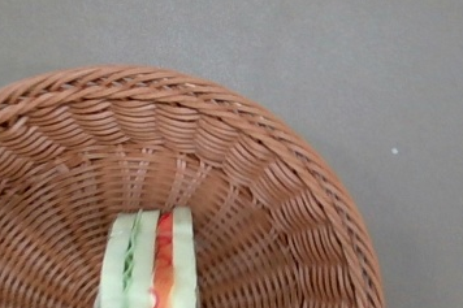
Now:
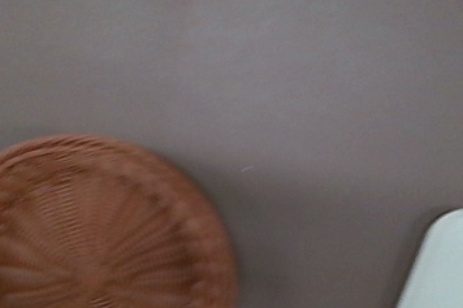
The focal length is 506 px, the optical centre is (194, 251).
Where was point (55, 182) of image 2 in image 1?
[73, 163]
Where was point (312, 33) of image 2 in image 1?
out of view
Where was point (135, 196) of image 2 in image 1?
[209, 191]
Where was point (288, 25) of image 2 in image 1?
out of view
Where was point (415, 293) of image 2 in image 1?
out of view
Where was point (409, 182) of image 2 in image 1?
out of view
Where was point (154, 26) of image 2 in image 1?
out of view
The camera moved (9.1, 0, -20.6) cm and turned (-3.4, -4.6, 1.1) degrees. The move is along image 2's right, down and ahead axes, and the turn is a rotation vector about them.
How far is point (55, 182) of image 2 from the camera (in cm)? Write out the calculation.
Same point in image 1: (73, 163)
Lens distortion: small
With the camera's turn undone = (73, 163) rotated by (3.4, 4.6, -1.1) degrees = (112, 135)
Parallax in x = 112 − 55 = 57 px
Pixels from centre = 112 − 194 = -82 px
Depth = (focal length × move right − pixels from centre × move ahead) ÷ parallax = (506 × 9.1 − (-82) × (-20.6)) ÷ 57 = (4604.6 − 1689.2) ÷ 57 = 2915.4 ÷ 57 = 51.1 cm
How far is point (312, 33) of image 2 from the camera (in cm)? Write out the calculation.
Same point in image 1: out of view, so can't triangulate
Depth ≈ 46.1 cm
